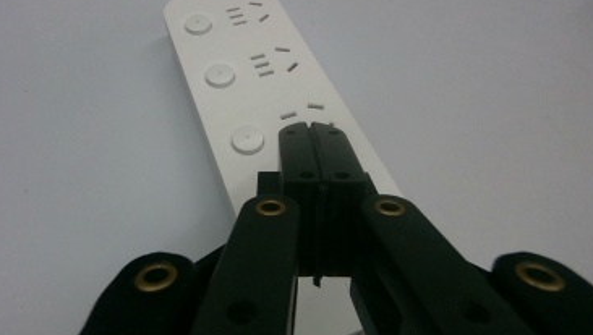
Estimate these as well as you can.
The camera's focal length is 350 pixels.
Question: distance from pixel <490, 203> to the power strip at pixel <260, 73>?
Answer: 13.7 cm.

Question: Distance from camera to pixel <51, 256>: does it exceed 37 cm? True or false?
Answer: False.

Question: Answer this for the image: pixel <447, 80> closer to the camera than the round button at pixel <248, 139>? True or false?
Answer: False.

